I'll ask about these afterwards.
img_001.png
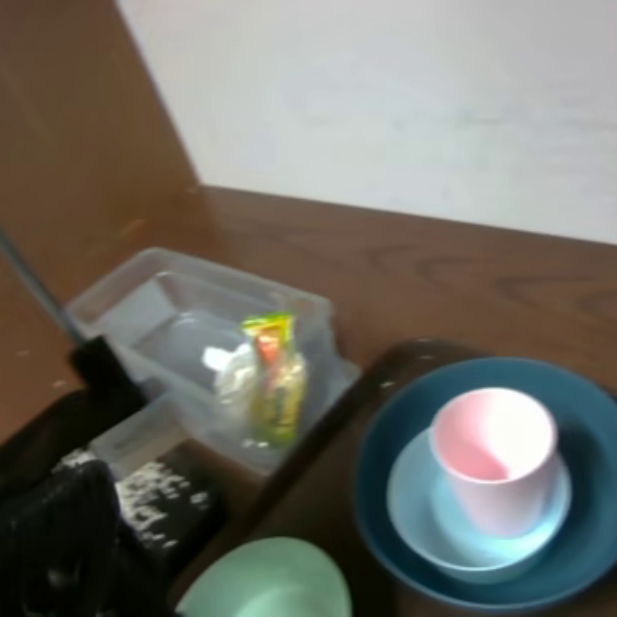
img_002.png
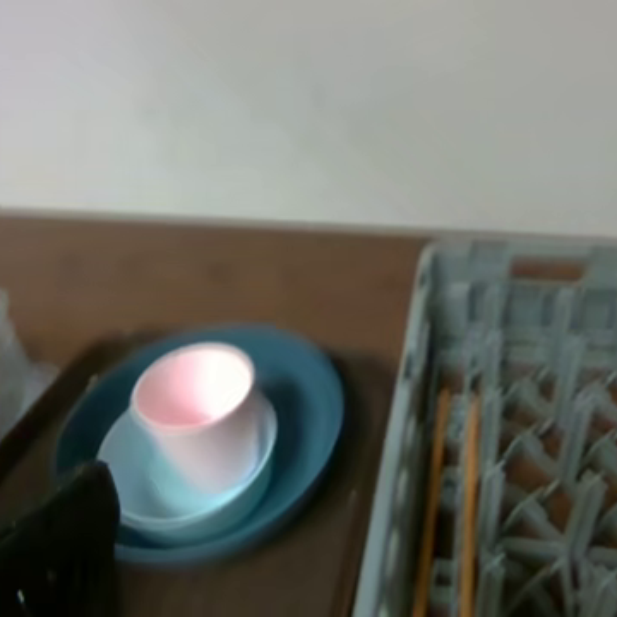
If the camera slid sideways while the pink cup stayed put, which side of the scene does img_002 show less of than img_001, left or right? Left.
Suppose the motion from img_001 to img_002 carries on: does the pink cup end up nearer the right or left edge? Left.
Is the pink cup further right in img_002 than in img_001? No.
